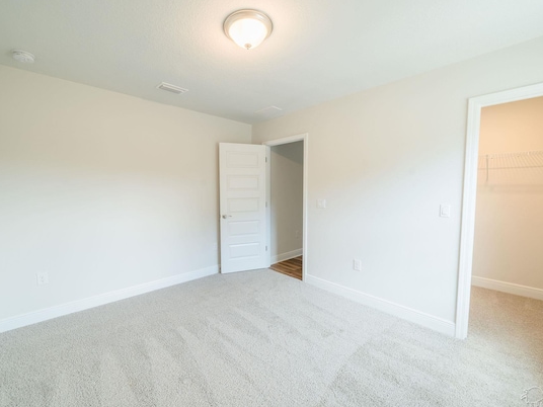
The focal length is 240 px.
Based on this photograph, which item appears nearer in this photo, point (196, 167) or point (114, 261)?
point (114, 261)

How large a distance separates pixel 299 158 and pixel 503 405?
3.91 metres

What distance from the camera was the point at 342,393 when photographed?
5.21 feet

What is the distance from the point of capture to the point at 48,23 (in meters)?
1.48

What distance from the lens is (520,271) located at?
10.3 ft

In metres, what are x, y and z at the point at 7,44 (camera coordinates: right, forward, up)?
(-2.02, 1.65, 1.22)

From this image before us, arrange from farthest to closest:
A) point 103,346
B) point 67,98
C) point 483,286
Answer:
point 483,286
point 67,98
point 103,346

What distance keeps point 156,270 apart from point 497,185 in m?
4.54

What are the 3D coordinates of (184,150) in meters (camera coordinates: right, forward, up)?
(-1.25, 3.28, 0.76)

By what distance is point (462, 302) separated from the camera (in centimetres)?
225

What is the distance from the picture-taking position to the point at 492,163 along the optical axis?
326cm

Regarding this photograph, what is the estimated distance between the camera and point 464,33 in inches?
71.3

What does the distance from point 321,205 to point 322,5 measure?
217cm

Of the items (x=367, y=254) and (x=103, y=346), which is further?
(x=367, y=254)

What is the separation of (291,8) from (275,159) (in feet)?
9.28

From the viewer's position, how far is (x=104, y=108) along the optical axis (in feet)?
8.35

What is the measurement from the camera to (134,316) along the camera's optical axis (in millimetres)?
2381

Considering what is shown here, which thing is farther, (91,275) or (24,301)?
(91,275)

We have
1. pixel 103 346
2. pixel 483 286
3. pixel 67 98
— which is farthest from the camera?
pixel 483 286

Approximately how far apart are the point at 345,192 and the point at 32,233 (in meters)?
3.38

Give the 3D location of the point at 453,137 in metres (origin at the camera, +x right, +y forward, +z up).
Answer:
(1.59, 2.24, 0.59)

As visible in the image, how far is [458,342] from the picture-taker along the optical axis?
218 cm

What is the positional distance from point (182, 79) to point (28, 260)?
7.70 ft
